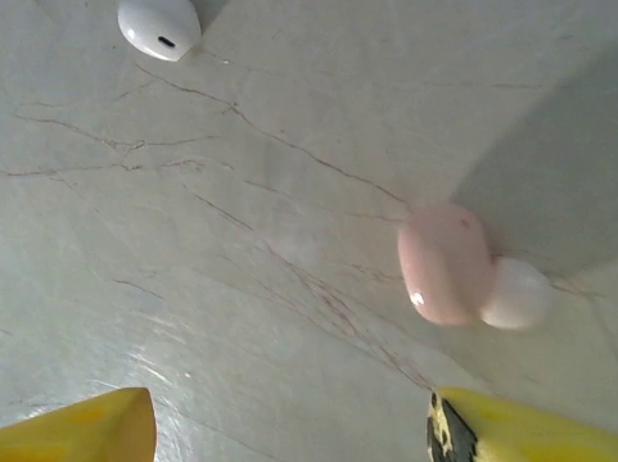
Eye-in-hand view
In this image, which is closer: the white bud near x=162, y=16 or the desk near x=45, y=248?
That's the white bud.
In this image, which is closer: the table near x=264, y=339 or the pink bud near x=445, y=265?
That's the pink bud.
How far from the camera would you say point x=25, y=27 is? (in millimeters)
Around 128 millimeters.
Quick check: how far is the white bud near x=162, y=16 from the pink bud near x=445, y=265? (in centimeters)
The distance is about 7.3 centimeters.
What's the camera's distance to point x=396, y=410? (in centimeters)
The camera is 11.4 centimeters from point x=396, y=410.
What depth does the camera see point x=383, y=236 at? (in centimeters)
10.2 centimeters.
